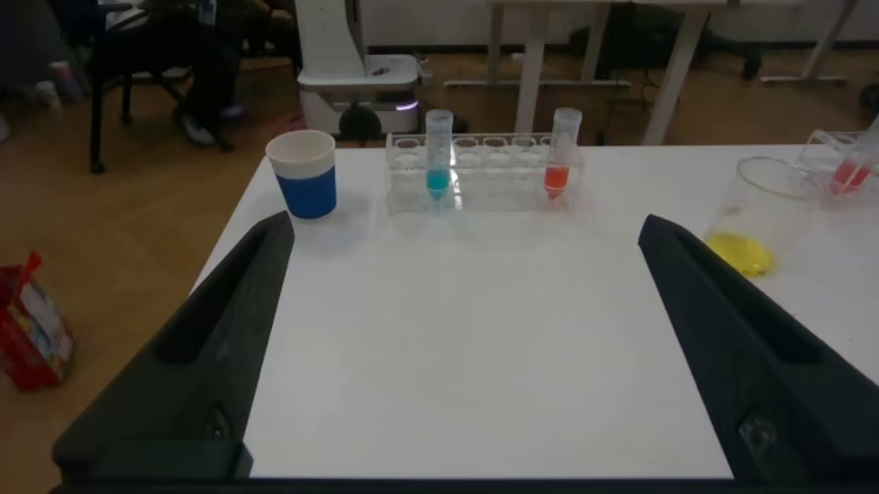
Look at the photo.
Dragging the mouse pointer from the blue paper cup to the test tube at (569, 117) in this image, which way would it move, left or right?
right
To tow the blue paper cup farther from the test tube, which way should the robot drag it, left or right?
left
